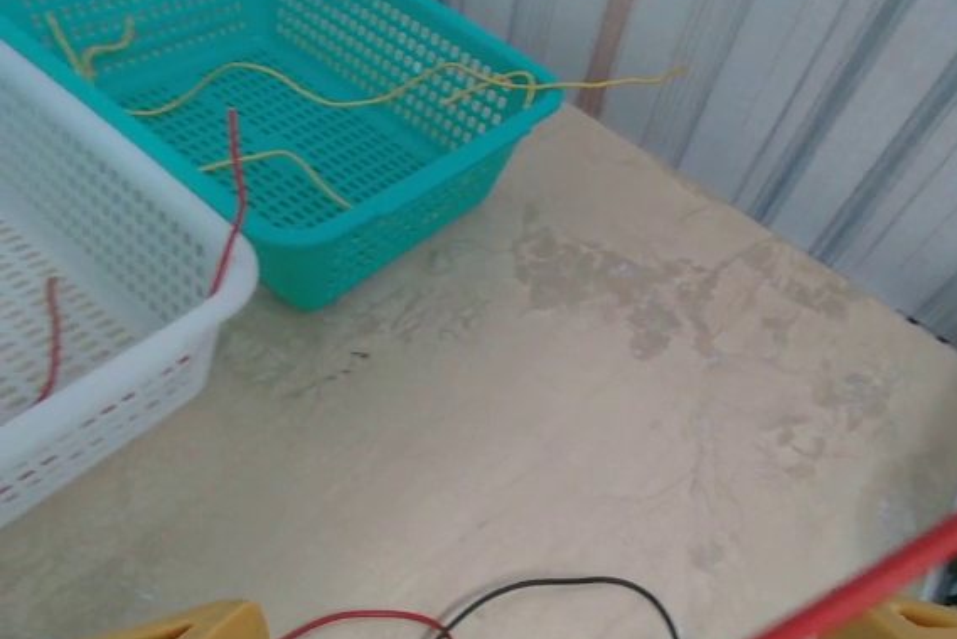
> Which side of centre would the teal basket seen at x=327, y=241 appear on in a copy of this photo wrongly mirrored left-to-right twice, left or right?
left
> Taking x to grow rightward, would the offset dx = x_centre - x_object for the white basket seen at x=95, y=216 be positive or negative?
positive
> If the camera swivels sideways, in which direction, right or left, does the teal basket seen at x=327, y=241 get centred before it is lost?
left
